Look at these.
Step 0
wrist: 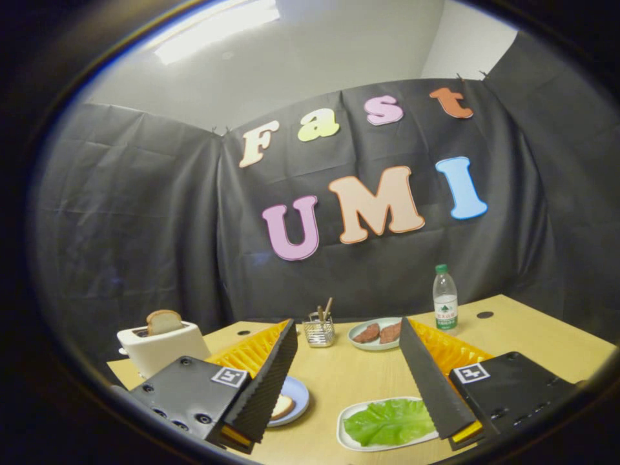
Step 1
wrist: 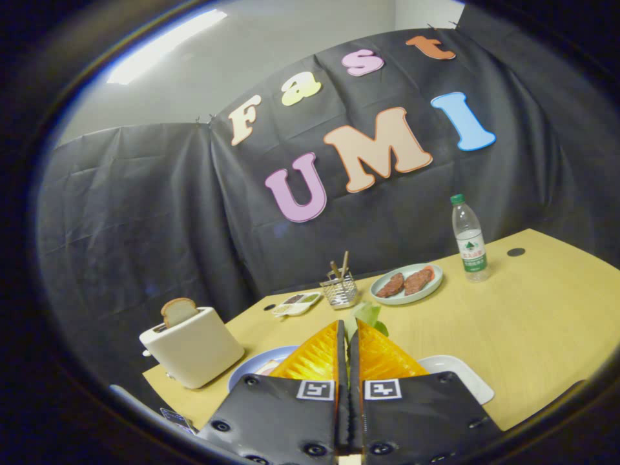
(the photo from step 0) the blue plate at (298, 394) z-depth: 283 mm
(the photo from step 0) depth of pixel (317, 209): 959 mm
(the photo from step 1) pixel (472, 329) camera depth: 241 mm
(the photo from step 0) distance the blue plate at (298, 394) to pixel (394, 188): 870 mm
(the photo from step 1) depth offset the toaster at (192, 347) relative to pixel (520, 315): 151 mm
